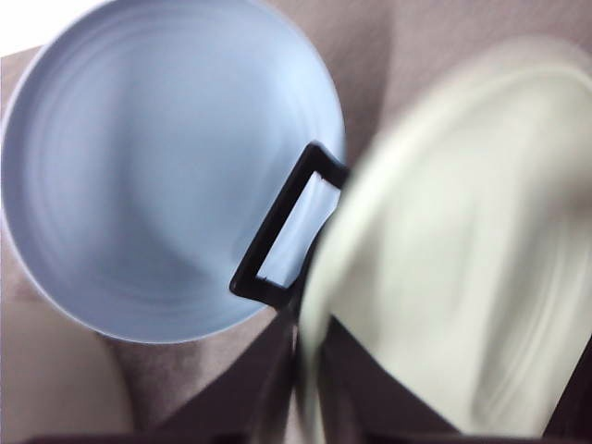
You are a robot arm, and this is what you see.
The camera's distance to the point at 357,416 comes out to 7.1 centimeters.
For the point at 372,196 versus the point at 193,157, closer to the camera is the point at 372,196.
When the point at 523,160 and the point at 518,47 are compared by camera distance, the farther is the point at 518,47.
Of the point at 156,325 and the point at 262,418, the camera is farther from the point at 156,325.
